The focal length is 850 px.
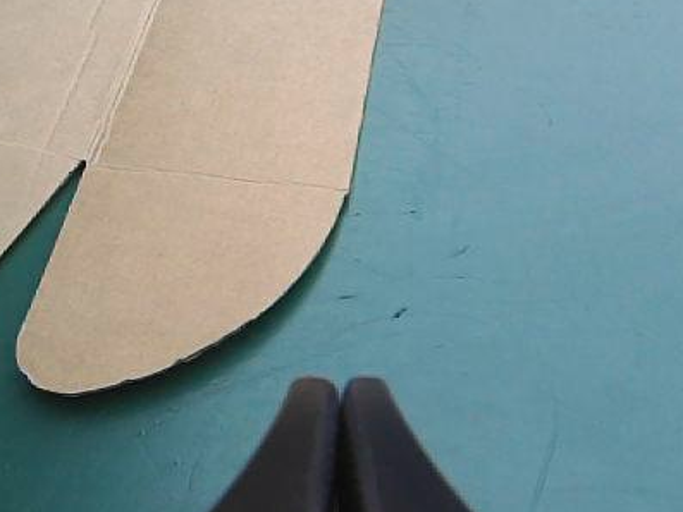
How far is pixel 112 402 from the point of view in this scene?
0.876 feet

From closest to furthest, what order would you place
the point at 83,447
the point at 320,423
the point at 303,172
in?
the point at 320,423 → the point at 83,447 → the point at 303,172

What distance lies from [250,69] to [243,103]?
0.063 feet

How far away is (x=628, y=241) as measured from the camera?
300 millimetres

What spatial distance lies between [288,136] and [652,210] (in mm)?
136

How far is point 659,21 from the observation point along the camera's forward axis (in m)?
0.361

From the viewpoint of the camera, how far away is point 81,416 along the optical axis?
0.868 feet

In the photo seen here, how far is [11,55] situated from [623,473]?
0.279m

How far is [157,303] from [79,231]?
0.043m

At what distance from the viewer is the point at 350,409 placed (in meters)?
0.107

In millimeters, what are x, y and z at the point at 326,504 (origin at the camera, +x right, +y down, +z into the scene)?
(-2, 26, 89)

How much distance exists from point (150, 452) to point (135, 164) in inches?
4.43

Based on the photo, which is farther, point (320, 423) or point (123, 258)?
point (123, 258)

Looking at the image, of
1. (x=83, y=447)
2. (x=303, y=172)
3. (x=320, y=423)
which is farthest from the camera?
(x=303, y=172)

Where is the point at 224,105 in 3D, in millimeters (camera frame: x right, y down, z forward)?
(-46, -60, 333)

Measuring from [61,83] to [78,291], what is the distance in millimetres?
100

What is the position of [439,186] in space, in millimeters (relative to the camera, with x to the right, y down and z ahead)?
(36, -26, 313)

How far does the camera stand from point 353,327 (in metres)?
0.281

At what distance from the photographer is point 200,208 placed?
1.005ft

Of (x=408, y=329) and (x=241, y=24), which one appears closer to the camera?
(x=408, y=329)

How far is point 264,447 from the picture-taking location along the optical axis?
0.098 m

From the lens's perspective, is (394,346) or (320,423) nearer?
(320,423)

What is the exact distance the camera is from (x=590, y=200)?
1.016 ft
